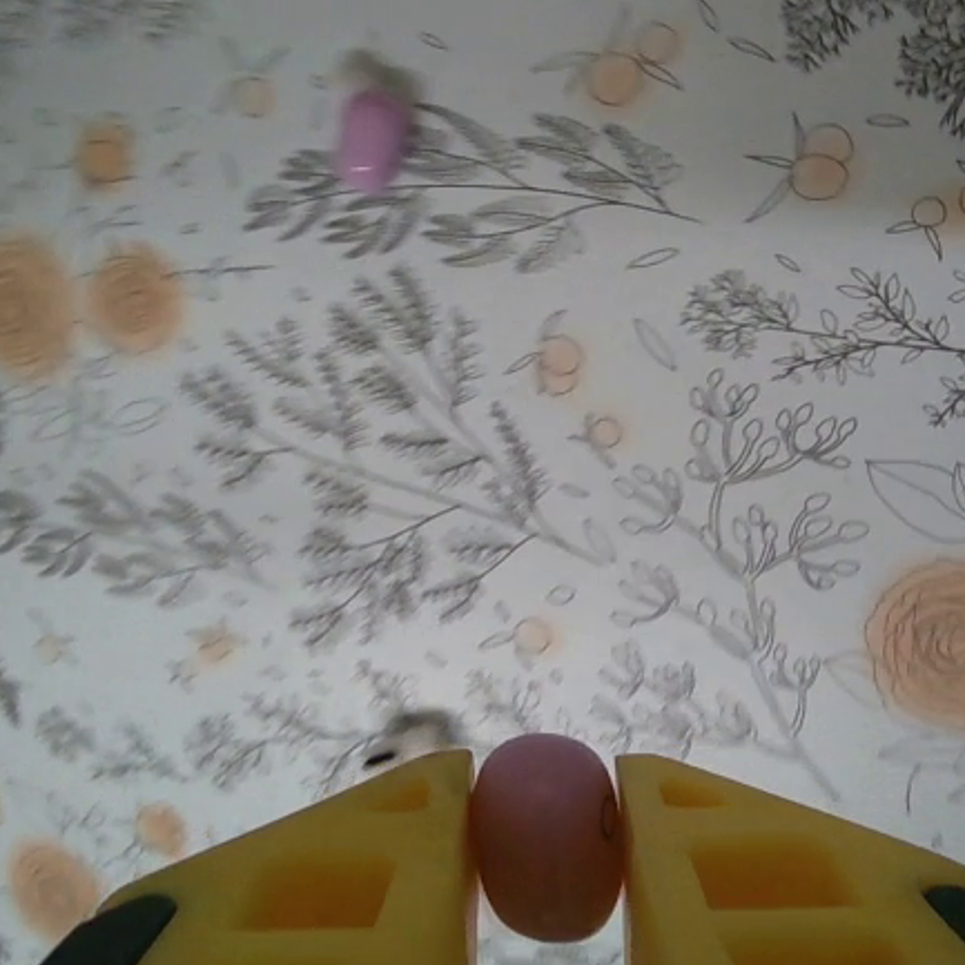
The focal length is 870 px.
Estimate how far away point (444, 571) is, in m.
0.220
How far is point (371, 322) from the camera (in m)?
0.213
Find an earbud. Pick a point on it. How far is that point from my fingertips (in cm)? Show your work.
Where the fingertips would meet: pixel (545, 794), depth ≈ 9.3 cm
Earbud: pixel (544, 847), depth ≈ 8.0 cm
Ahead = object depth − fingertip depth = 8.0 − 9.3 = -1.3 cm
Right of the fingertips ≈ 0.0 cm
Down from the fingertips ≈ 0.0 cm
Total distance = √(ahead² + right² + down²) = √((-1.3)² + 0.0² + 0.0²) = 1.3 cm
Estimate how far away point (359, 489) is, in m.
0.223
